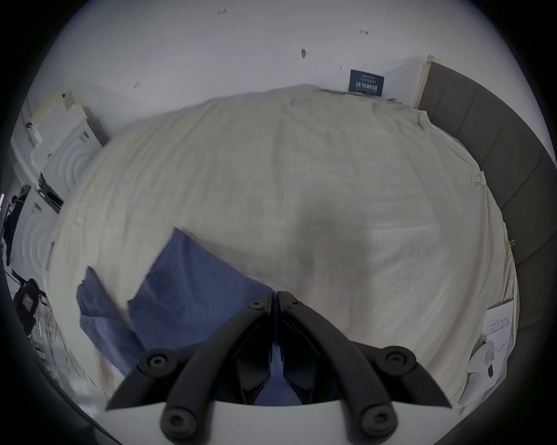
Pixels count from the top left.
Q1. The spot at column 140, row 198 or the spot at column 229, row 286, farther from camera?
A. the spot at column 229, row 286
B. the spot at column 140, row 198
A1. B.

